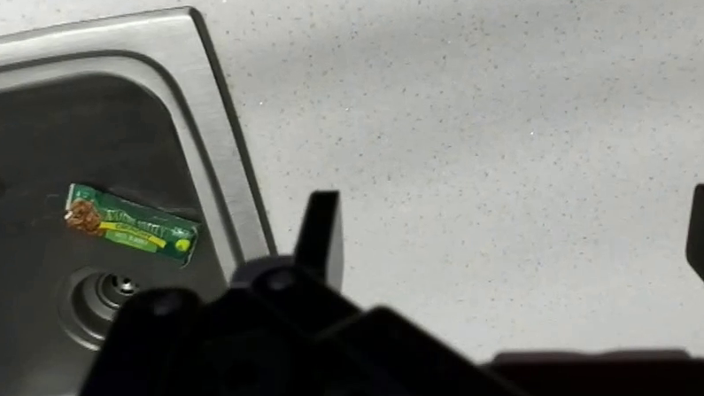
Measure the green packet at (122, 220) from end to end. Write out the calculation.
Actual span ≈ 13.3 cm
Edge pixels: (66, 202), (195, 245)
Span in pixels = √((195 − 66)² + (245 − 202)²) = 136 px
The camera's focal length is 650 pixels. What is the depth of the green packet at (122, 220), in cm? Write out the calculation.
Depth = focal length × actual span ÷ span in pixels = 650 × 13.3 ÷ 136 = 63.6 cm
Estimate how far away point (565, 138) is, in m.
0.528
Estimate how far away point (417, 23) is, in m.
0.484
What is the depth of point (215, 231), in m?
0.540
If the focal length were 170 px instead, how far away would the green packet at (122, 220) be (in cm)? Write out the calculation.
Depth = focal length × actual span ÷ span in pixels = 170 × 13.3 ÷ 136 = 16.6 cm
